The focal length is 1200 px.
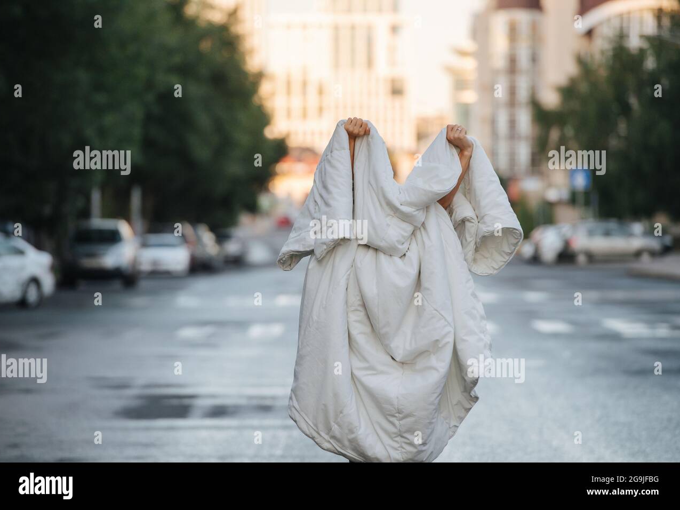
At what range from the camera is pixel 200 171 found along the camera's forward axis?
4762 cm

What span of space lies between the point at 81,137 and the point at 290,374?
17754 mm

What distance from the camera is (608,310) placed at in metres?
21.1

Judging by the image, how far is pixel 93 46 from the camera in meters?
26.8

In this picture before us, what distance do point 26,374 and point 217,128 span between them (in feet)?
116

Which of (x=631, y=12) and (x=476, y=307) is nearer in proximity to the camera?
(x=476, y=307)

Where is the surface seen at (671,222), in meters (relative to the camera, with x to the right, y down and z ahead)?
(14.00, -1.36, 50.86)

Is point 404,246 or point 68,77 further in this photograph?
point 68,77

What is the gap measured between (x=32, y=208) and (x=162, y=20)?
343 inches

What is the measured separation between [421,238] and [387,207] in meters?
0.22

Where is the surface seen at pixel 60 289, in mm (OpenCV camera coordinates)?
(-7091, 886, 30508)

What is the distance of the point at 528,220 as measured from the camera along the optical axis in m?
70.7

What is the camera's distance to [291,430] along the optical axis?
28.0 feet

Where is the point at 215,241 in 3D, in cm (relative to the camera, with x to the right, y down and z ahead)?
(-484, -53, 4662)

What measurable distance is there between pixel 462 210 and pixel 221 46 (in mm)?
44273

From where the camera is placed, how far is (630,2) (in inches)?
2949

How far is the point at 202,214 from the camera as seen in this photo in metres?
59.5

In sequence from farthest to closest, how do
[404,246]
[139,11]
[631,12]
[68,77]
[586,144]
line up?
1. [631,12]
2. [586,144]
3. [139,11]
4. [68,77]
5. [404,246]

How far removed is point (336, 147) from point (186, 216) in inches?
2046

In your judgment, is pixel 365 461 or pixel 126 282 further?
pixel 126 282

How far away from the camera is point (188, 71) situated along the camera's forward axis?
44.3 meters
